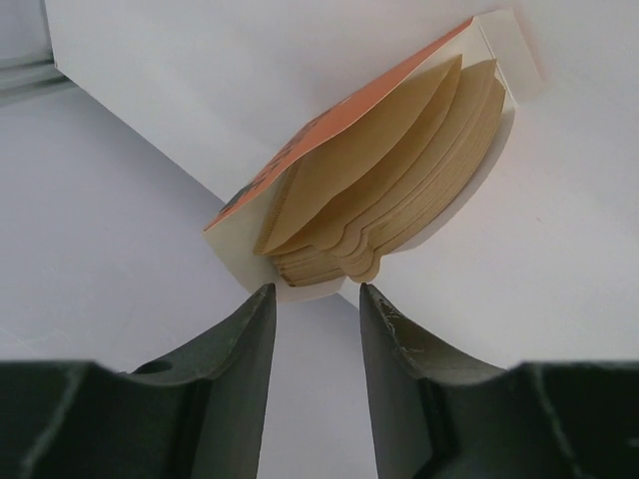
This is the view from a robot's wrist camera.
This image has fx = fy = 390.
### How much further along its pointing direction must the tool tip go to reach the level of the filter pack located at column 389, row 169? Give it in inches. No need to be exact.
~3 inches

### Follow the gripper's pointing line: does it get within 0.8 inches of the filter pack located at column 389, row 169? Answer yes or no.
No

